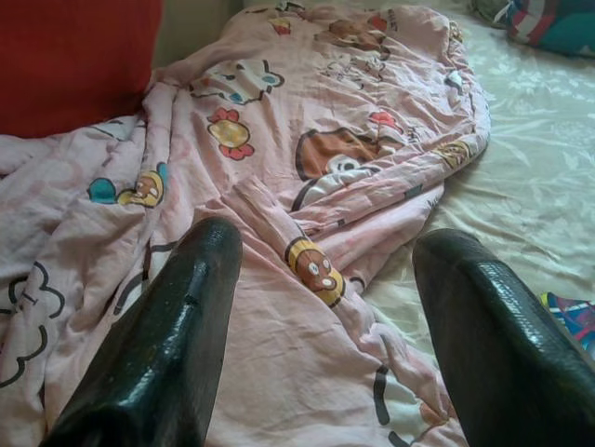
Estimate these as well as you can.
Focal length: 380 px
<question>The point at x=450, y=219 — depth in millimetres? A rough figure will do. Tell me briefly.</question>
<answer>The camera is 524 mm from the point at x=450, y=219.</answer>
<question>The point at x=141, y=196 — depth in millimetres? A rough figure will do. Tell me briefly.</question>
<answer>The camera is 440 mm from the point at x=141, y=196.</answer>
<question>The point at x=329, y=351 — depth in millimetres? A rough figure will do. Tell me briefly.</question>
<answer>The camera is 328 mm from the point at x=329, y=351.</answer>
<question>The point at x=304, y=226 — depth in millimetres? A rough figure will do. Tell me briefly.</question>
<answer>The camera is 448 mm from the point at x=304, y=226.</answer>
